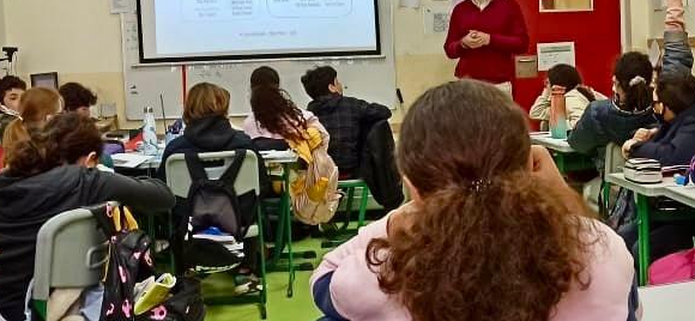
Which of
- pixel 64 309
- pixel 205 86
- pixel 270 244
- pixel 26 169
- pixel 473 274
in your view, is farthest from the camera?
pixel 270 244

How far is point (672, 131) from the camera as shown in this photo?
3705mm

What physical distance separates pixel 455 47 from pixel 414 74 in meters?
0.69

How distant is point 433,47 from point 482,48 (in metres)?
0.75

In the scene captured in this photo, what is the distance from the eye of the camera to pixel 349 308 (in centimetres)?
127

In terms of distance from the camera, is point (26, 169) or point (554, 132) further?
point (554, 132)

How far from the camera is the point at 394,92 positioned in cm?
709

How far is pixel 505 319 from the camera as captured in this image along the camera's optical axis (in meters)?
1.18

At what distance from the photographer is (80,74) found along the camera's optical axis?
23.3ft

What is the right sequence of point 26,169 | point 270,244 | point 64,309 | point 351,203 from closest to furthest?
point 64,309 < point 26,169 < point 270,244 < point 351,203

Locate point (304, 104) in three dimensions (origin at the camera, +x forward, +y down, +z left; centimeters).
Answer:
(704, -41, 31)

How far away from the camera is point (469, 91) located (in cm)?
135

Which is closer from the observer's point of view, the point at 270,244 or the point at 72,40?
the point at 270,244

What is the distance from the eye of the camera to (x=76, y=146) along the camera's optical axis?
330 centimetres

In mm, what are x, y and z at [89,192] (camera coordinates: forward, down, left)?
(3052, 98, 796)

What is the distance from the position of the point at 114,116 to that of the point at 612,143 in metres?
4.04

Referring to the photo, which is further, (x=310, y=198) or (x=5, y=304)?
(x=310, y=198)

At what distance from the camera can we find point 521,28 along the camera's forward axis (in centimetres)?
646

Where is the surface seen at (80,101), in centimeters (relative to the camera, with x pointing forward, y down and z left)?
(566, -34, 153)

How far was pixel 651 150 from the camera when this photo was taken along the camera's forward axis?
12.1ft

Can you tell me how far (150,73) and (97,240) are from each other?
15.3 ft

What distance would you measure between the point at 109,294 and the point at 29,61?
5167mm

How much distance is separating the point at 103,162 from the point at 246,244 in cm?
79
